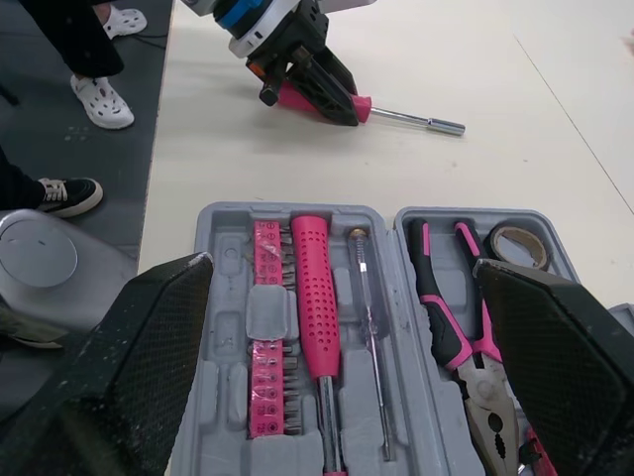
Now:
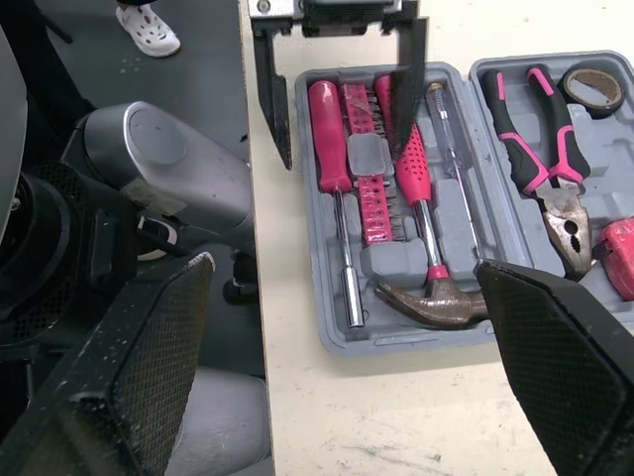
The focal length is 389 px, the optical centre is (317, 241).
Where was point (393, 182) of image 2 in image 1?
[297, 348]
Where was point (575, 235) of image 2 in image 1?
[499, 434]
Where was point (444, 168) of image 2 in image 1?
[359, 329]
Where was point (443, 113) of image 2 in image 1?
[362, 265]
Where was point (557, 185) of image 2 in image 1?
[481, 366]
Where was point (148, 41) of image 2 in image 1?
[100, 113]
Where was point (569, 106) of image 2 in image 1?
hidden
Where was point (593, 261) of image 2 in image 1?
[521, 467]
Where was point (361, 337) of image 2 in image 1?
out of view
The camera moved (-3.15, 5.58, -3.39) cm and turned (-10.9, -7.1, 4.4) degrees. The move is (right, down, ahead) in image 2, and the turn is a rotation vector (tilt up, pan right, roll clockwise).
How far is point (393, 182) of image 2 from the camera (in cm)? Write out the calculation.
Same point in image 1: (297, 348)
Lens distortion: small
Without the rotation = (297, 348) rotated by (10.9, 7.1, -4.4) degrees = (350, 271)
Parallax in y = 271 - 182 = 89 px
Pixels from centre = 271 - 241 = 30 px
Depth = (focal length * move down - pixels from centre * move ahead) / parallax = (389 * 5.58 - 30 * (-3.39)) / 89 = (2170.62 - (-101.7)) / 89 = 2272.32 / 89 = 25.5 cm
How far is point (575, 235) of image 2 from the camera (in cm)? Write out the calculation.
Same point in image 1: (499, 434)
Lens distortion: small
Without the rotation = (499, 434) rotated by (10.9, 7.1, -4.4) degrees = (558, 343)
Parallax in y = 343 - 235 = 108 px
Pixels from centre = 343 - 241 = 102 px
Depth = (focal length * move down - pixels from centre * move ahead) / parallax = (389 * 5.58 - 102 * (-3.39)) / 108 = (2170.62 - (-345.78)) / 108 = 2516.4 / 108 = 23.3 cm
